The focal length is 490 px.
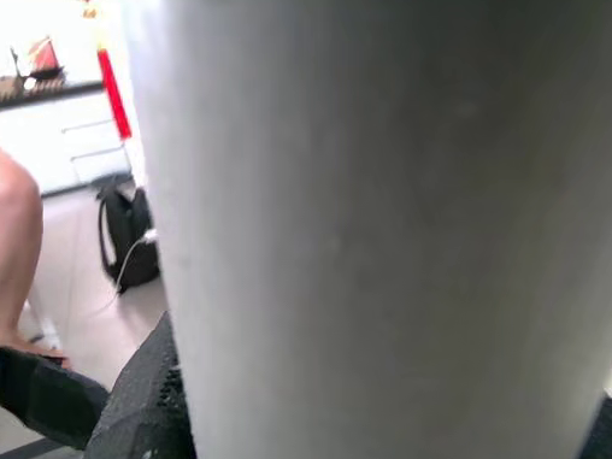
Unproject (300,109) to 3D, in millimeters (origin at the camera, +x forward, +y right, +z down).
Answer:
(44, -1, -11)

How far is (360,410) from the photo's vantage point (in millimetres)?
55

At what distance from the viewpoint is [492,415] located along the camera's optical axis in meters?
0.06

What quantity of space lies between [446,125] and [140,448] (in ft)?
0.17

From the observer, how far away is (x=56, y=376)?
0.16 meters

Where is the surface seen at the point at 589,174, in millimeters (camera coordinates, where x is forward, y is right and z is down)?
(45, 26, -5)

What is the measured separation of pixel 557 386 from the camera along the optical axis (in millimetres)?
58

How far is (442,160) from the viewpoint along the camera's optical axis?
43 mm

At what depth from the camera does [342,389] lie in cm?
5.4

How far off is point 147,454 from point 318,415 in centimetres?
2.2

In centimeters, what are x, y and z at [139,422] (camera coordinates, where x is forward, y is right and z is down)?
(6.3, -2.1, 2.4)

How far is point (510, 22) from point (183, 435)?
2.34 inches

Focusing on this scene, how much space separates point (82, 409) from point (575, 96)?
0.17m

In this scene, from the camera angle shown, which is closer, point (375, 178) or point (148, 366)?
point (375, 178)

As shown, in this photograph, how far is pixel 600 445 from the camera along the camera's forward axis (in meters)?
0.07

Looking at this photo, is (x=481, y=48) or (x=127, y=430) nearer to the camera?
(x=481, y=48)

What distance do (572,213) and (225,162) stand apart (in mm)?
33

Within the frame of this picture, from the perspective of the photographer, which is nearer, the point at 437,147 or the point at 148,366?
the point at 437,147

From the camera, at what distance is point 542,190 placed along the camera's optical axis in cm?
4.5

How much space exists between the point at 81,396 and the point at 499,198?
0.517 ft

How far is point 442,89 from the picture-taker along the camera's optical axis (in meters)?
0.04
